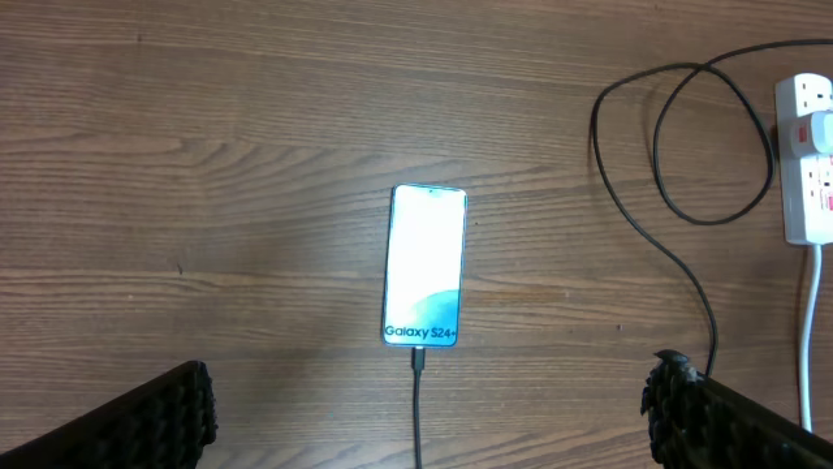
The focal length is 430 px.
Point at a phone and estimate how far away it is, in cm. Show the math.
Position in the image: (426, 241)
Edge pixels: (419, 345), (430, 187)
Apparent size = √((430 − 419)² + (345 − 187)²) = 158 px
Real size ≈ 15.6 cm
Depth = focal length × real size / apparent size = 430 × 15.6 / 158 = 42.5 cm
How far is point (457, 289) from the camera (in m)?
0.423
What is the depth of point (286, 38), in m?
0.414
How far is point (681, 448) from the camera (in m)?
0.086
